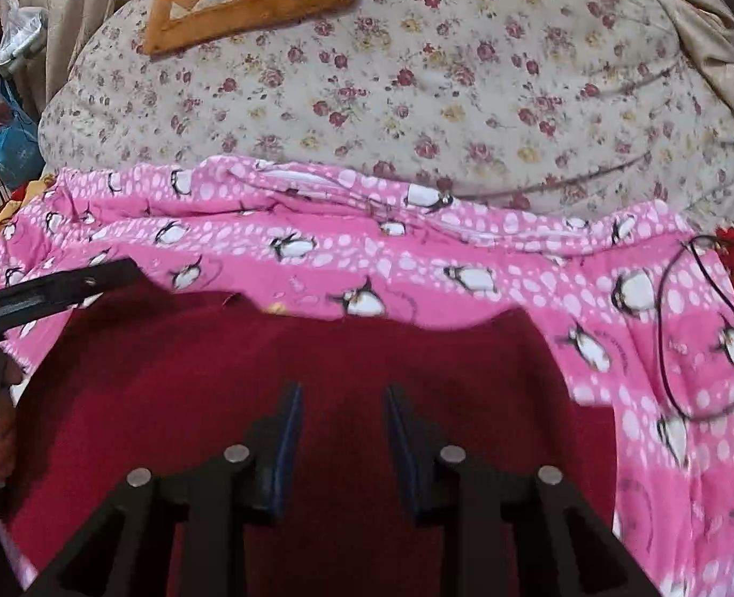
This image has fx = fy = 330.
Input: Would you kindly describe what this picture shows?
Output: A dark red cloth lies on a pink penguin-print cover, with a cream floral fabric behind it and black gripper fingers in the foreground.
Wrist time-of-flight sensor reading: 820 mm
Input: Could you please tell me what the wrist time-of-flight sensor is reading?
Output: The wrist time-of-flight sensor is reading 820 mm.
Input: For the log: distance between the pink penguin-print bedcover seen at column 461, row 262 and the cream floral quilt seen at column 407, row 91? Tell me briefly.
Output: About 23 cm, straight-line.
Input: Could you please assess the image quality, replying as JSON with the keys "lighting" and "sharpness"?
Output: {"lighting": "adequate indoor light, with the dark red cloth rather dim", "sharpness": "slightly soft"}
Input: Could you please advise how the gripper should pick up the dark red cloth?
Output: Pinch a raised fold gently
